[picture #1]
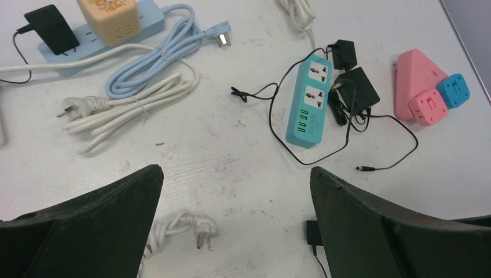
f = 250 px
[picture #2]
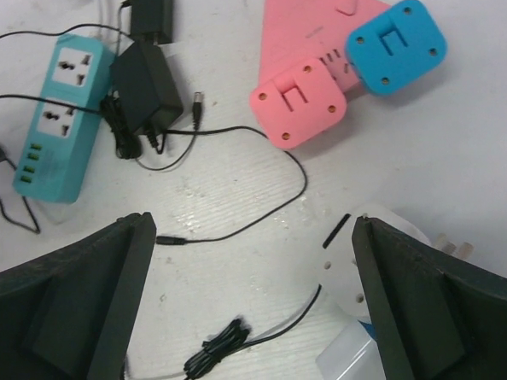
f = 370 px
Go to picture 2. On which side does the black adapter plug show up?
left
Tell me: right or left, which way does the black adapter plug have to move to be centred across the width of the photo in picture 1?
left
